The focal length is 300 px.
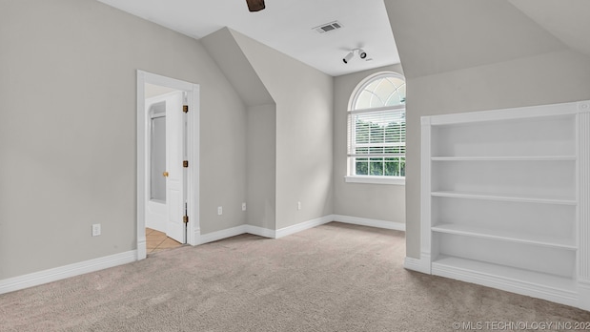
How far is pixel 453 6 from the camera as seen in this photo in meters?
2.44

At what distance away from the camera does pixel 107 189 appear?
3143 millimetres

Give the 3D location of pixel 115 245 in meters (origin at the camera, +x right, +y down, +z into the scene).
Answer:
(-1.90, 0.84, 3.21)

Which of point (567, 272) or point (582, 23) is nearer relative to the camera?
point (582, 23)

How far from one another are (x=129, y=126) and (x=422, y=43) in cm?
312

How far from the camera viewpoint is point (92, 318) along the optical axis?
85.4 inches

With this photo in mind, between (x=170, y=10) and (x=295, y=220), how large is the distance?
3.27m

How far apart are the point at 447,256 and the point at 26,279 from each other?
3.95m

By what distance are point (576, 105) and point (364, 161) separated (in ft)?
10.8

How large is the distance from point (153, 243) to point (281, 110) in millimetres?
2566

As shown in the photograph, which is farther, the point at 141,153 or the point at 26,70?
the point at 141,153

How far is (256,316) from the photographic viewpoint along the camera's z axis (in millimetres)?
2215

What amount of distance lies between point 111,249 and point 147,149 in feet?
7.46

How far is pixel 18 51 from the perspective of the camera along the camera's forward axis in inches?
102

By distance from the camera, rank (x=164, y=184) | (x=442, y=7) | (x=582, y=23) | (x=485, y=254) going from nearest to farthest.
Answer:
(x=582, y=23), (x=442, y=7), (x=485, y=254), (x=164, y=184)

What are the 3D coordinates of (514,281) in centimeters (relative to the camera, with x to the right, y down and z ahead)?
(186, 98, 260)

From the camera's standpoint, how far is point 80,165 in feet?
9.65

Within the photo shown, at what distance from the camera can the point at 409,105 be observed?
3.15 metres

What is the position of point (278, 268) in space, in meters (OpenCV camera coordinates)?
(-0.17, 1.07, 3.18)

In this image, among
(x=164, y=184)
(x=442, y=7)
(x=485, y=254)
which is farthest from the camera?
(x=164, y=184)

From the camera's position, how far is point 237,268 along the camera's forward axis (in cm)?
317

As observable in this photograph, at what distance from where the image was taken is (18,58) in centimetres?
258

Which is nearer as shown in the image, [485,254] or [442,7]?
[442,7]
